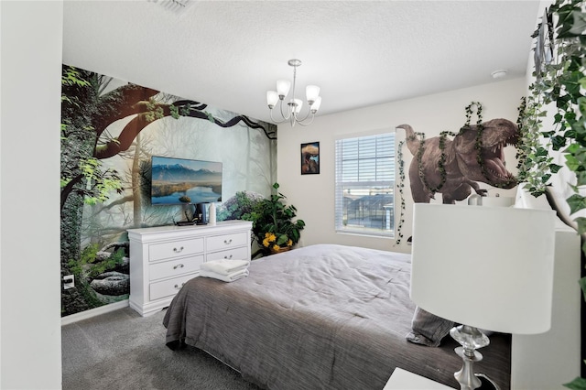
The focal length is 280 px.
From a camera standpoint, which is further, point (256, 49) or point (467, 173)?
point (467, 173)

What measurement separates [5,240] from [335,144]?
4.24 metres

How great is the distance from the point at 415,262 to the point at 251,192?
406 cm

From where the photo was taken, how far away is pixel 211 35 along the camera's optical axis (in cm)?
223

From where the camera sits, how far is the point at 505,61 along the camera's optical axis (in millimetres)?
2650

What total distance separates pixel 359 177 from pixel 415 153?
87cm

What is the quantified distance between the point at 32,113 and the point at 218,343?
5.81 ft

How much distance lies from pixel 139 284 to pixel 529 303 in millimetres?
3315

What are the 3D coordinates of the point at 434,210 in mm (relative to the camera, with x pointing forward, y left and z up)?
(722, -367, -39)

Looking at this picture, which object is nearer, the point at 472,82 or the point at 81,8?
the point at 81,8

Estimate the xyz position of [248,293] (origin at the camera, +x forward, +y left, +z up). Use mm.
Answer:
(1853, 296, -656)

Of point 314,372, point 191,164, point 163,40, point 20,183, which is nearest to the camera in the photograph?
point 20,183

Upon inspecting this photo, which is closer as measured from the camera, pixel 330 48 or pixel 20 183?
pixel 20 183

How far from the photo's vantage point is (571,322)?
68 centimetres

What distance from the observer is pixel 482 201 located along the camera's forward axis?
2393mm

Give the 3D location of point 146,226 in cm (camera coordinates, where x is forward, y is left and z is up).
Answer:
(340, 178, -39)

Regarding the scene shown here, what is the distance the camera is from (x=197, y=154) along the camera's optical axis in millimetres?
3898

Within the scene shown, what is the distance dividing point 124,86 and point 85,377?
2.85 m

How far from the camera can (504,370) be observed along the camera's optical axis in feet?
3.54

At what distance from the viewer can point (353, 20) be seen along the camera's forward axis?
203cm

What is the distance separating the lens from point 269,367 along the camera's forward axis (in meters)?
1.55

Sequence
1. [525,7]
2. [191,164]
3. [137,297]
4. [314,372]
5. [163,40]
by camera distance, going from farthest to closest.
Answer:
[191,164]
[137,297]
[163,40]
[525,7]
[314,372]

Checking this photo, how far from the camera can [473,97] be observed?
327cm
